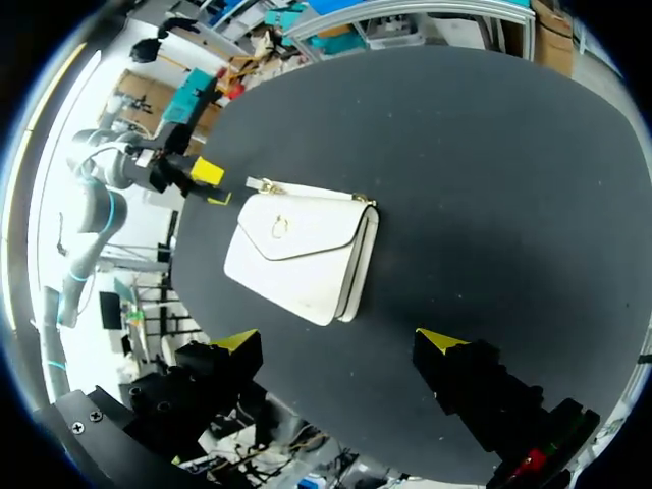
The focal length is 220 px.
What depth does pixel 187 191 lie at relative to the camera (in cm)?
29.4

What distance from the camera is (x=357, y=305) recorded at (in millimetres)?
244

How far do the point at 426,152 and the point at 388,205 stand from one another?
8.5 cm

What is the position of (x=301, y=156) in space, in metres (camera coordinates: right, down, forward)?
(-0.060, -0.159, 0.328)

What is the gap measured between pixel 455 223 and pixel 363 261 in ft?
0.370

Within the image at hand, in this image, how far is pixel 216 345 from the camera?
0.260ft

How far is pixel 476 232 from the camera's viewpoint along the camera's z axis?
7.68 inches

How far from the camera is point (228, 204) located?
0.421 m

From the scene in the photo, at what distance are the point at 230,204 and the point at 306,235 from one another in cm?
28.5

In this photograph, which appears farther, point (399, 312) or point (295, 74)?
point (295, 74)

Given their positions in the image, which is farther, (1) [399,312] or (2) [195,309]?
(2) [195,309]

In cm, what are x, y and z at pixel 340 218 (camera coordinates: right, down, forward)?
(0.3, -3.4, 21.4)

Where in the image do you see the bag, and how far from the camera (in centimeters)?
[301,253], 22.6 centimeters

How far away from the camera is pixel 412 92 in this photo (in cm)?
24.3

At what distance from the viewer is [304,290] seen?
0.726ft

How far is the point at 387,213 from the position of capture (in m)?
0.248

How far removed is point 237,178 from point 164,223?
2.746 metres

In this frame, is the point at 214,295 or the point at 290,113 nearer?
the point at 290,113
